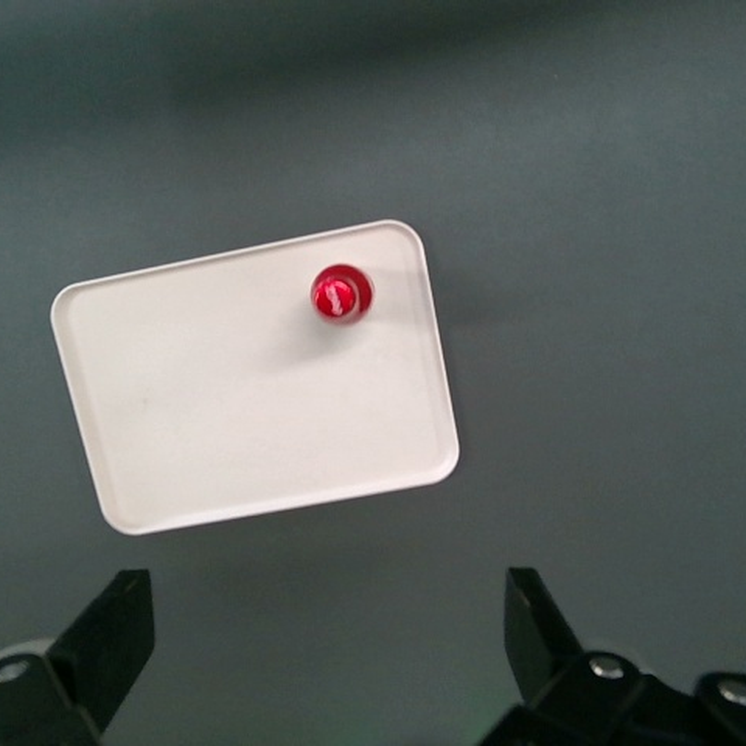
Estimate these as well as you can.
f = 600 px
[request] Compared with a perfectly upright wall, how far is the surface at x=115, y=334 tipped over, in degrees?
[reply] 90 degrees.
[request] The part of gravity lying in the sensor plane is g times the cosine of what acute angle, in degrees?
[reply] 82 degrees.
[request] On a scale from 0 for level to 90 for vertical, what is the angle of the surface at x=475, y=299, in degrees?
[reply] 0 degrees.
